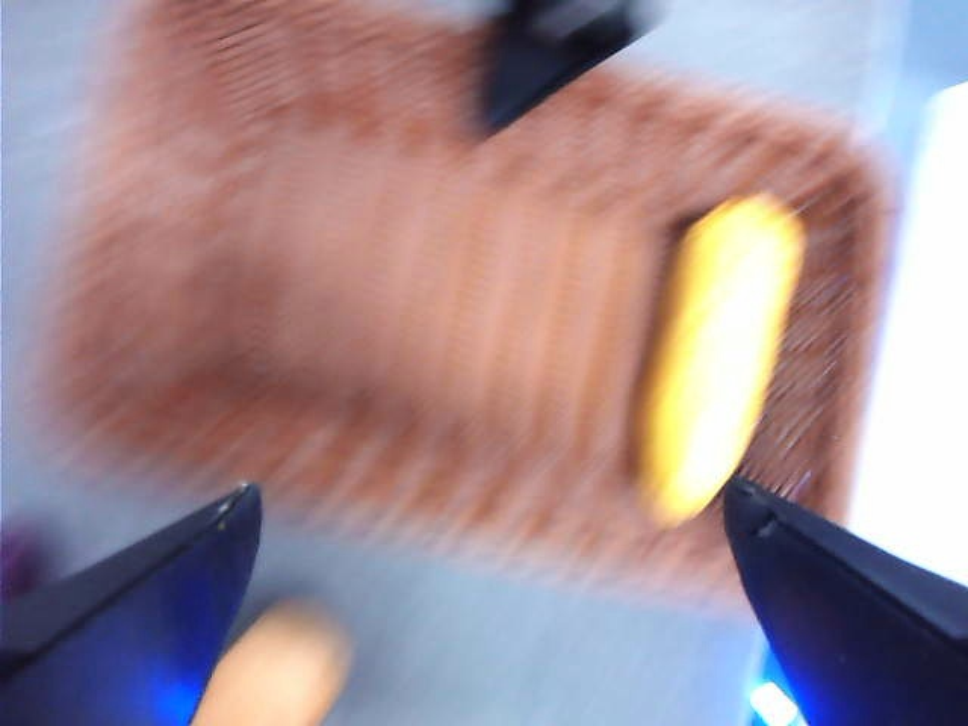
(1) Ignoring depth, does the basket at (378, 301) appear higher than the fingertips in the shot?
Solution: Yes.
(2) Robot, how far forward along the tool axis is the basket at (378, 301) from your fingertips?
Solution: 21.5 centimeters.
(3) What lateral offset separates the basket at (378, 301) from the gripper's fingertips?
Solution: Left: 5.8 centimeters.
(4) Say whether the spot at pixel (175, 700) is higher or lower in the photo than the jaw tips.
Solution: Lower.
